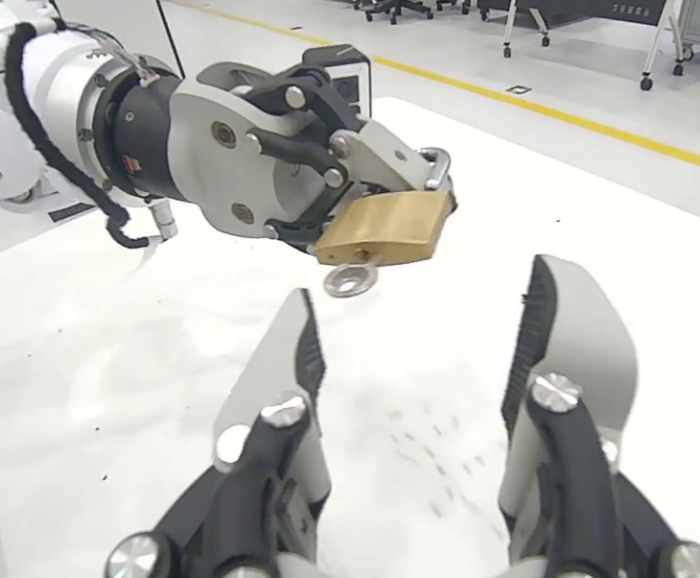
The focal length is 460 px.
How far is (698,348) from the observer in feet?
0.980

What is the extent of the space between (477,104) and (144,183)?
274.1cm

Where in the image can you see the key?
(351, 280)

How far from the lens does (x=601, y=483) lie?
6.8 cm

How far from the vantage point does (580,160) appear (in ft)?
6.422

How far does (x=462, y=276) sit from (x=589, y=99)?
8.481 ft

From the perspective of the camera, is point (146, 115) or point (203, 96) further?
point (146, 115)

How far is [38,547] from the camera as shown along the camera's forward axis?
297 mm

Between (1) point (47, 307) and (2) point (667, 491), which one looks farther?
(1) point (47, 307)

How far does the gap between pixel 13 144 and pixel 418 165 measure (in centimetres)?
20.3

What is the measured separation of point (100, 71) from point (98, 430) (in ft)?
0.855

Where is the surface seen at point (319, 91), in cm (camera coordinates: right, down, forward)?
(-1.0, -7.6, 18.0)

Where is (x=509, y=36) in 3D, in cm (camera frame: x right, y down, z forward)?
(120.8, -187.6, 328.6)

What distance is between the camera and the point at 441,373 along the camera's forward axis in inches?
12.80

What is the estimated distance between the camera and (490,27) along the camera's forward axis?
12.389ft

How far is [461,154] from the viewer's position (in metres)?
0.560

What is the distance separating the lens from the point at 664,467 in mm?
245

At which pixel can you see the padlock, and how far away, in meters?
(382, 229), 0.166 meters
